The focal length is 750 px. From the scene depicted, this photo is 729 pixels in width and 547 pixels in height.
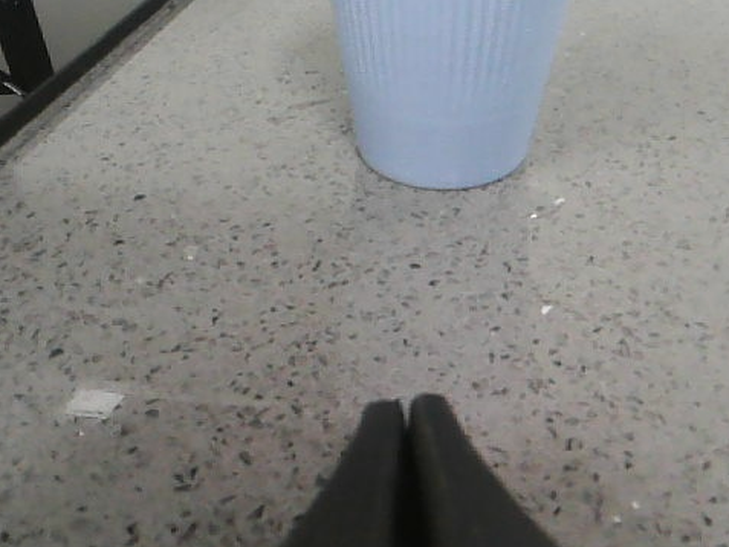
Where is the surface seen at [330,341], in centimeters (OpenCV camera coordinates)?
(-0.8, 1.6, 18.0)

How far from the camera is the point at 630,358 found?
17.3 centimetres

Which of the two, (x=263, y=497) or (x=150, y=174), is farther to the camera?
(x=150, y=174)

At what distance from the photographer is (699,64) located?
0.30 meters

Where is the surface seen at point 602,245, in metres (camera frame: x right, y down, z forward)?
(0.067, -0.008, 0.206)

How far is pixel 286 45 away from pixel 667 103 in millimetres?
156

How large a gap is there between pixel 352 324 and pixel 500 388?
0.04 metres

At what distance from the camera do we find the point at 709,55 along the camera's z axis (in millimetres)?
303

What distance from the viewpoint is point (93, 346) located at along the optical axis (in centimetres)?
18.1

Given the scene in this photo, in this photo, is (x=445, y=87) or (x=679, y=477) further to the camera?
(x=445, y=87)

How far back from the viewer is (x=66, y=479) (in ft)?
0.50

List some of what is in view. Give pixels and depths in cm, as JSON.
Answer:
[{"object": "pale blue ribbed cup", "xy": [451, 38], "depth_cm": 18.9}]

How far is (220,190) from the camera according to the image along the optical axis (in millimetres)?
232

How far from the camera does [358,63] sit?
0.695 ft

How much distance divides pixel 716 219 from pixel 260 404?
14.2cm

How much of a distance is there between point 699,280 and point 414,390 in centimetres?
8.5

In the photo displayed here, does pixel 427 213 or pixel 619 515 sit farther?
pixel 427 213

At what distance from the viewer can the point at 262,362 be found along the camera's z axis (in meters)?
0.17
